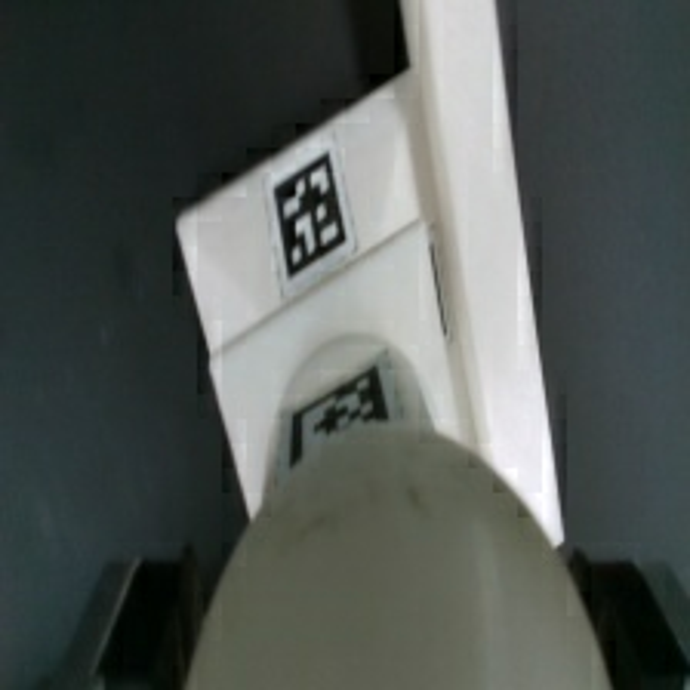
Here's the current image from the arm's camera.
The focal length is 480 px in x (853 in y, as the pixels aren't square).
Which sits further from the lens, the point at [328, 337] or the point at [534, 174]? the point at [534, 174]
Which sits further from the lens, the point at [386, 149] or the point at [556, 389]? the point at [556, 389]
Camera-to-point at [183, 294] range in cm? 17.8 cm
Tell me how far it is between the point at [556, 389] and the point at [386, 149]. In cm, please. 9.4 cm
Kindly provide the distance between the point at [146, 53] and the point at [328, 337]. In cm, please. 9.4 cm
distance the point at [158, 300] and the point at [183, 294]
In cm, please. 0.9 cm
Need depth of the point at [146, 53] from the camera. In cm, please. 16.3 cm
